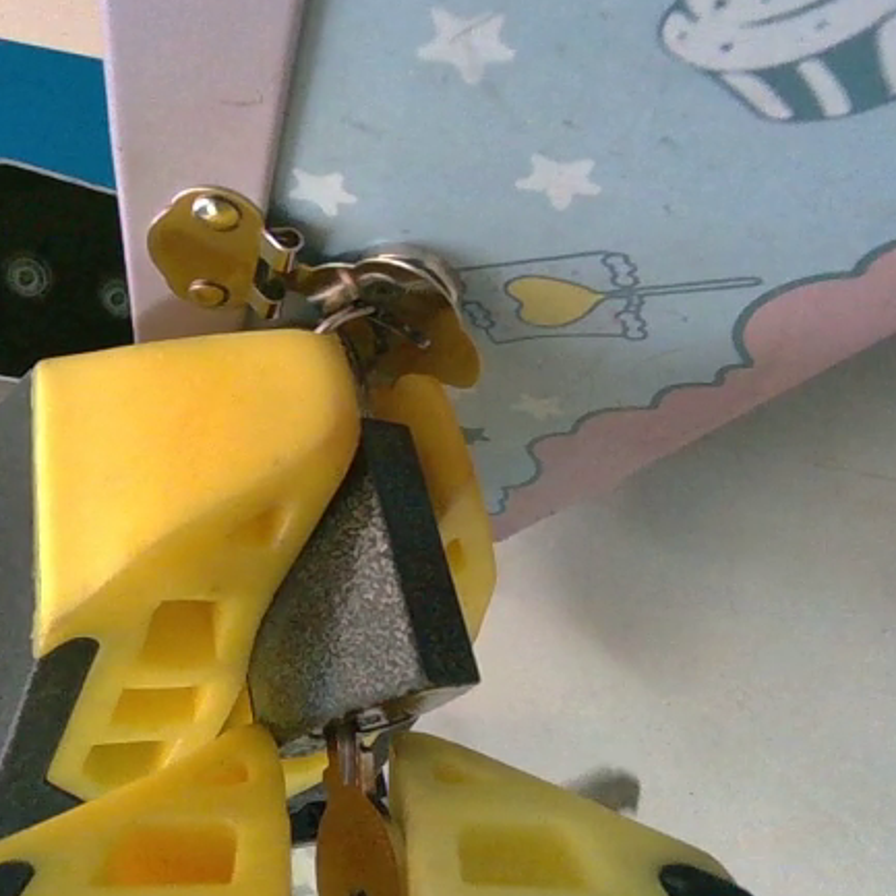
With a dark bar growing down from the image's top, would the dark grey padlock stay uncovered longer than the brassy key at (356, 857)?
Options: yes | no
no

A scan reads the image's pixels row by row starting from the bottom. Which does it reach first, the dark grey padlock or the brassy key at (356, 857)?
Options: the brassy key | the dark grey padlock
the brassy key

